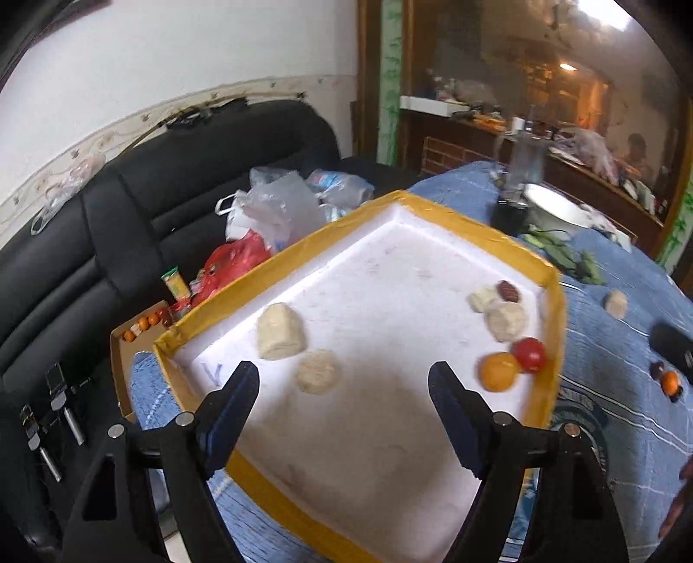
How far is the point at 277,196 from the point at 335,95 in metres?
1.083

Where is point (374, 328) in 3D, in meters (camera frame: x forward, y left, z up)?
(0.216, -0.024, -0.029)

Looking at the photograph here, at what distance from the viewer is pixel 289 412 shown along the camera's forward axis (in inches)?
6.40

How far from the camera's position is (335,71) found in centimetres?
108.6

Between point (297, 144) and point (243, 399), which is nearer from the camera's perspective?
point (243, 399)

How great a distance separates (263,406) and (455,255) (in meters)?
0.255

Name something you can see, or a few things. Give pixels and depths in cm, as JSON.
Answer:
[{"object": "red tomato", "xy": [529, 353], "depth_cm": 17.6}, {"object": "dark red date", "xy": [508, 290], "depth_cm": 23.9}, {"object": "white foam tray", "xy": [550, 303], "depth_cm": 21.6}, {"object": "cardboard box", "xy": [129, 346], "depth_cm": 54.0}, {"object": "black sofa", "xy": [129, 208], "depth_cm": 56.0}]

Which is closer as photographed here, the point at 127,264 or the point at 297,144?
the point at 127,264

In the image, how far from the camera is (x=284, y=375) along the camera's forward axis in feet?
0.596

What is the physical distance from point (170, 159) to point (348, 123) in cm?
107.7

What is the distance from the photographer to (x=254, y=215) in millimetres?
571

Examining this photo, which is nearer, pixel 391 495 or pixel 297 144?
pixel 391 495

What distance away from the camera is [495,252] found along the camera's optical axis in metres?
0.273

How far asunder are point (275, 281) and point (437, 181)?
0.392m

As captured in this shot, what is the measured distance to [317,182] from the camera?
2.759 feet

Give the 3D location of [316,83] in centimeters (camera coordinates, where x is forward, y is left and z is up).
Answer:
(106.6, 14.0, 108.0)

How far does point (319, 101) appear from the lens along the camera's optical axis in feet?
3.732

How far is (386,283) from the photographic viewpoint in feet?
0.830
